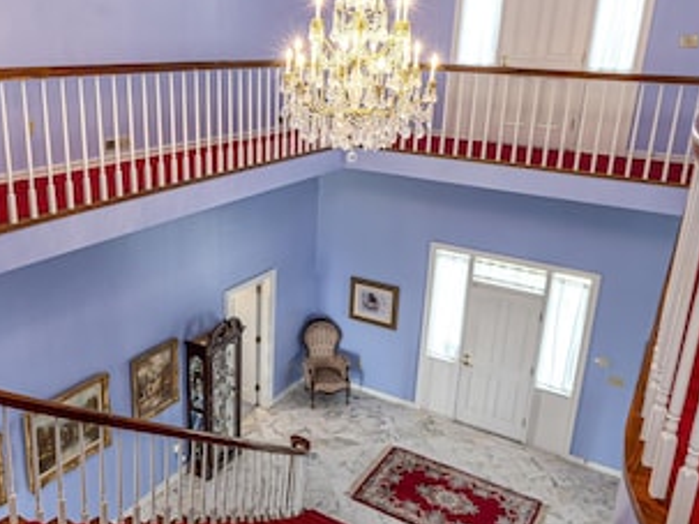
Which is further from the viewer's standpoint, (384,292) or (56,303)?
(384,292)

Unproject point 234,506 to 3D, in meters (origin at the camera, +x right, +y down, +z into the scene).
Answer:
(-1.05, 2.18, 5.83)

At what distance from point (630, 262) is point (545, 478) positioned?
2.52 meters

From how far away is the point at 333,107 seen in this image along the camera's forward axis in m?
3.86

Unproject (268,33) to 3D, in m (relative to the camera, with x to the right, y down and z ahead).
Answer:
(-0.95, -2.63, 7.42)

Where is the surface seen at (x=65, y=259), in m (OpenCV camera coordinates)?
(-2.43, -0.02, 5.40)

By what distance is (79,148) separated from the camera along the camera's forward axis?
17.5ft

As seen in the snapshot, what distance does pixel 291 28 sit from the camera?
774 centimetres

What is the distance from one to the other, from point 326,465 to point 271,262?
2.45 m

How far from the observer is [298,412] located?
835cm

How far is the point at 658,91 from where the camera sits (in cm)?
635

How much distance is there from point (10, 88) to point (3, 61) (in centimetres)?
23

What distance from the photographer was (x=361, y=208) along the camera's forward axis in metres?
8.47

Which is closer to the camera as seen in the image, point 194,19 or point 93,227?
point 93,227

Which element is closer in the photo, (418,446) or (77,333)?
(77,333)

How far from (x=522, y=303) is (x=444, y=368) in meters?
1.31

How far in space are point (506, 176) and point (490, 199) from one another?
1.39 m

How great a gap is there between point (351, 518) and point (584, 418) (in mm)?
2916

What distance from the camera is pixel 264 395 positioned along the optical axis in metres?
8.37

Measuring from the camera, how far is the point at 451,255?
8.10m

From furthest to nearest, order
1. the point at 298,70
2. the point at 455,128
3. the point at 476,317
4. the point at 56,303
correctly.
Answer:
the point at 476,317 → the point at 455,128 → the point at 56,303 → the point at 298,70

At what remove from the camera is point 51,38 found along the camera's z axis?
497 centimetres

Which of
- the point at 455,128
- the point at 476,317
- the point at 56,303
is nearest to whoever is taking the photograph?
the point at 56,303
